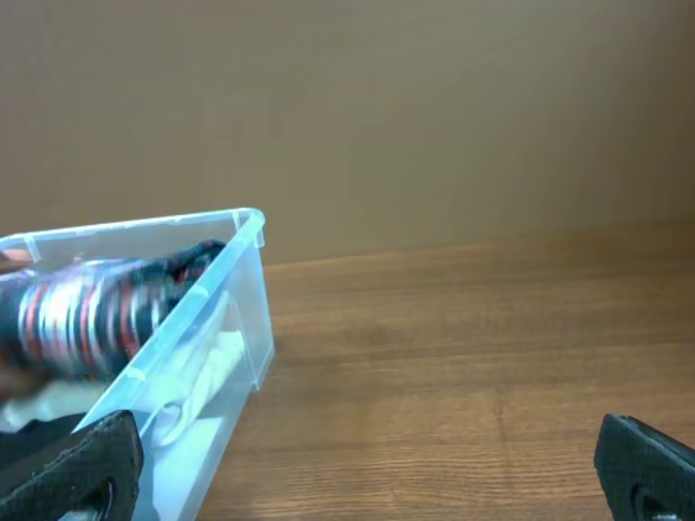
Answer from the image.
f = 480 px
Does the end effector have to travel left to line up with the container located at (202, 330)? yes
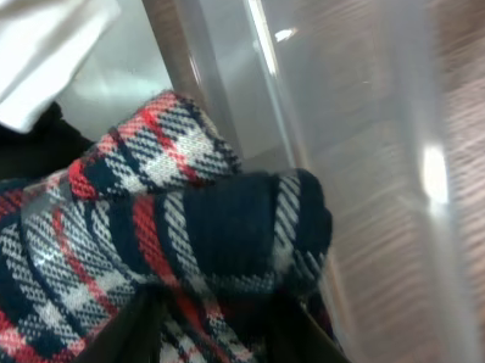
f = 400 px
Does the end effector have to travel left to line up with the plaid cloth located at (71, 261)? yes
